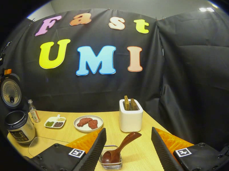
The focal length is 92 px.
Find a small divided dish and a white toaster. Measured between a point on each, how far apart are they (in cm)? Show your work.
Small divided dish: at (55, 122), depth ≈ 45.2 cm
White toaster: at (130, 116), depth ≈ 44.5 cm
Gap in the image plane ≈ 53.4 cm
Depth gap = 45.2 - 44.5 = 0.7 cm
Straight-line distance = √(gap in the image plane² + depth gap²) = √(53.4² + 0.7²) = 53.4 cm
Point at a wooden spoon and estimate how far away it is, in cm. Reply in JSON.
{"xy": [120, 148], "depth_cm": 21.3}
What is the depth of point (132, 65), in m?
0.87
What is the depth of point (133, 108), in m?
0.47
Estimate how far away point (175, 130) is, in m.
0.73
